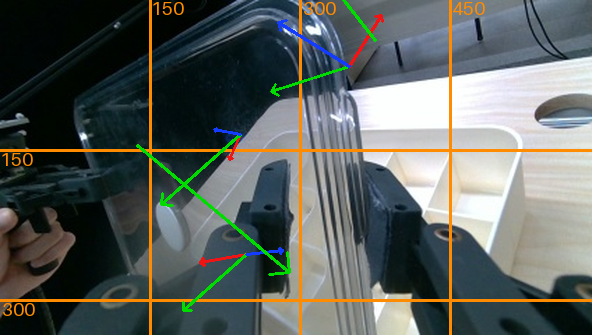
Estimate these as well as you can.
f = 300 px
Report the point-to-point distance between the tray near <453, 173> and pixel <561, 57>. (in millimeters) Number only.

1317

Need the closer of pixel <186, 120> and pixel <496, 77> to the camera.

pixel <186, 120>

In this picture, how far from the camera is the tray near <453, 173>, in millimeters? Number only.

274

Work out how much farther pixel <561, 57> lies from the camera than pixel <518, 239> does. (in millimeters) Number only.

923

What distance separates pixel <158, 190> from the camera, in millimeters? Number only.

259

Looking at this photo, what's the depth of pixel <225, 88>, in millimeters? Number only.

175

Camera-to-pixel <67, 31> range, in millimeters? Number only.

1096

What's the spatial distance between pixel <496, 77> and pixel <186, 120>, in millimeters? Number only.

372

